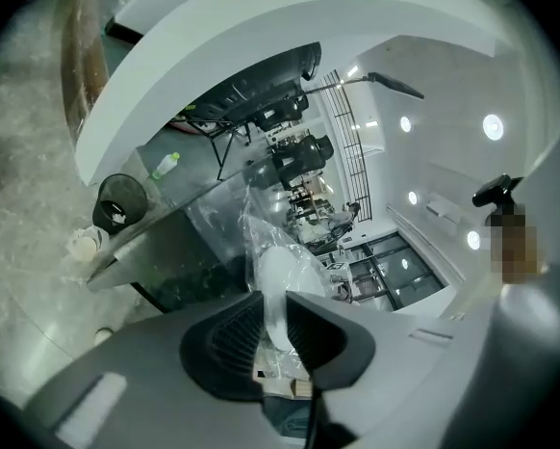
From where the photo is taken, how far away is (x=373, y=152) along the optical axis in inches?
206.29

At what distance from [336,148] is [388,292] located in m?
5.546

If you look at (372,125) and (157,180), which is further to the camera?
(372,125)

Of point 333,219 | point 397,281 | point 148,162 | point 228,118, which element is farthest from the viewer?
point 397,281

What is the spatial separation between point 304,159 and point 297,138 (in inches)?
175.87

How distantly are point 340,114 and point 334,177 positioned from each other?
8.579 ft

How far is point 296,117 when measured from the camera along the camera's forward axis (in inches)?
71.60

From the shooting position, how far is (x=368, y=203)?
6348 mm

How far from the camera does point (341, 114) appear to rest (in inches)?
181.03

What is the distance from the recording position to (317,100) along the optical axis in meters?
4.292

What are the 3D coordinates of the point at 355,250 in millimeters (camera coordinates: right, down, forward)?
(3327, 1133, 5994)

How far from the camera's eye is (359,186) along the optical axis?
19.664 ft

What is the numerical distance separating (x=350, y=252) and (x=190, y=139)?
6606 mm

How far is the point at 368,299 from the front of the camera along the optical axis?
4.232m

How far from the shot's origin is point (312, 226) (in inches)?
99.83

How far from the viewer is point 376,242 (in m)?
5.769

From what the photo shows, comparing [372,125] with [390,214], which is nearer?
[372,125]

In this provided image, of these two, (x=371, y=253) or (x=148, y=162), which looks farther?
(x=371, y=253)

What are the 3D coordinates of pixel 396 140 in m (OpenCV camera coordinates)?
(4.590, -3.219, 4.305)

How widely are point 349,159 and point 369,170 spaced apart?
109.0 centimetres

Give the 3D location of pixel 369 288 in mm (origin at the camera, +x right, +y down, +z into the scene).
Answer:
(3135, 2232, 4416)

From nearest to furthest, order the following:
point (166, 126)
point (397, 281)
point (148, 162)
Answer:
point (148, 162), point (166, 126), point (397, 281)

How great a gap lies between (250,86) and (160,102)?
2.144 ft
